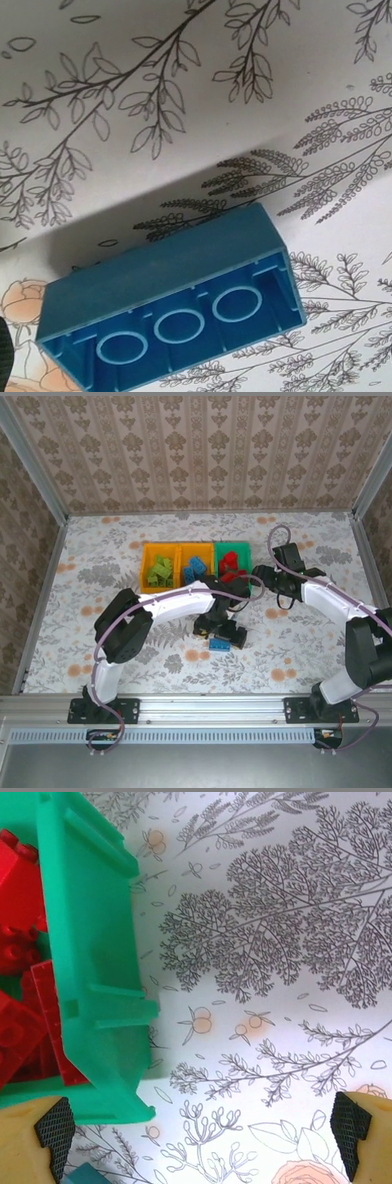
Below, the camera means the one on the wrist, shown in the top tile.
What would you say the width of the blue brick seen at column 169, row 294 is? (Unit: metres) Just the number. 0.036
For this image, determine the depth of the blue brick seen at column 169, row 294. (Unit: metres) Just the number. 0.091
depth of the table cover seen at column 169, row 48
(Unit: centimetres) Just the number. 8.6
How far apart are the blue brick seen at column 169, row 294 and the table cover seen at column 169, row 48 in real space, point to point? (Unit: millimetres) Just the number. 56
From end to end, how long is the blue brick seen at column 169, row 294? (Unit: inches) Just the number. 2.5
